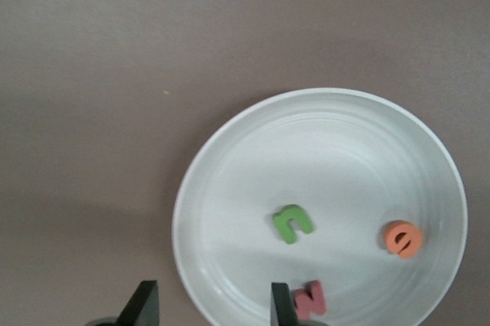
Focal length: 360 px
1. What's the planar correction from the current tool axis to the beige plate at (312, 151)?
right 6.2 centimeters, up 6.2 centimeters
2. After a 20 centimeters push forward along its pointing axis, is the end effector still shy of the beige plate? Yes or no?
no
